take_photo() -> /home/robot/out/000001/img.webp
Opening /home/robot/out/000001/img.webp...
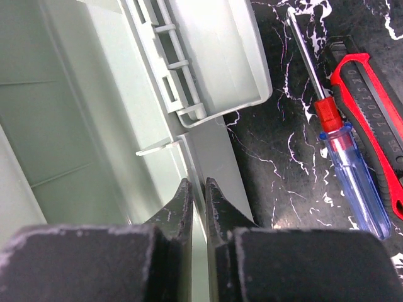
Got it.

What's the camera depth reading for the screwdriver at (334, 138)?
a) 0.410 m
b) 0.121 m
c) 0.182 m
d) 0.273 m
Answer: c) 0.182 m
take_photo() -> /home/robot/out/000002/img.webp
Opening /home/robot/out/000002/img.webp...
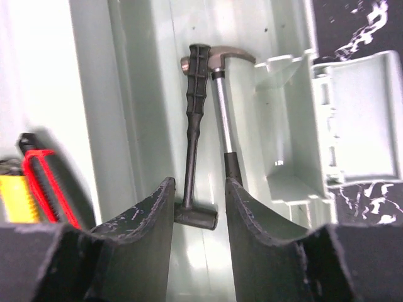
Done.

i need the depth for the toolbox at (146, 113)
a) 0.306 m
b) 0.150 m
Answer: a) 0.306 m
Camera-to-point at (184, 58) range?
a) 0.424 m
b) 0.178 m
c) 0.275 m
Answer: c) 0.275 m
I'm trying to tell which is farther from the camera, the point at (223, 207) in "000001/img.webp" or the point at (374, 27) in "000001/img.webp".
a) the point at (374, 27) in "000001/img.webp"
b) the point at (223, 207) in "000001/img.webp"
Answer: a) the point at (374, 27) in "000001/img.webp"
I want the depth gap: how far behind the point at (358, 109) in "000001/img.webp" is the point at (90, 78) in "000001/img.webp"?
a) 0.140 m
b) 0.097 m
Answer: b) 0.097 m
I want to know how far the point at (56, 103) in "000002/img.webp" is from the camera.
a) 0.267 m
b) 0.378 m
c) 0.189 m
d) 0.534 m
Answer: c) 0.189 m
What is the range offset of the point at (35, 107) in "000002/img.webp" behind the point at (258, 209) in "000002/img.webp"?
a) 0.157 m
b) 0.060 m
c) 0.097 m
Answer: c) 0.097 m
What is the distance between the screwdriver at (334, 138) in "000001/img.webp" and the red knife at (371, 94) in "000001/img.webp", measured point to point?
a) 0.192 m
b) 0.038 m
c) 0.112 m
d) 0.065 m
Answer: b) 0.038 m
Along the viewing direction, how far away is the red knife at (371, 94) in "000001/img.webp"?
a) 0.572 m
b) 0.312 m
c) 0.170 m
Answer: c) 0.170 m
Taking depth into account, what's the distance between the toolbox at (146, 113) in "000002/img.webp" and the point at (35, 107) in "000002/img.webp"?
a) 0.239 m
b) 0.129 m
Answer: b) 0.129 m
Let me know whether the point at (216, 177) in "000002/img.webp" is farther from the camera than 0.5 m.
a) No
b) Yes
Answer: a) No
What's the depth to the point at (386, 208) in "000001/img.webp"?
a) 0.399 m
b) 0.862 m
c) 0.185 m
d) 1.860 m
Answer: c) 0.185 m
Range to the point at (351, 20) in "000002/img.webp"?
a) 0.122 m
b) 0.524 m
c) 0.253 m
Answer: c) 0.253 m
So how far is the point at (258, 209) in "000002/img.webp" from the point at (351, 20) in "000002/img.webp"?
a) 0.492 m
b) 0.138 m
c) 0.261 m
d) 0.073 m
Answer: c) 0.261 m
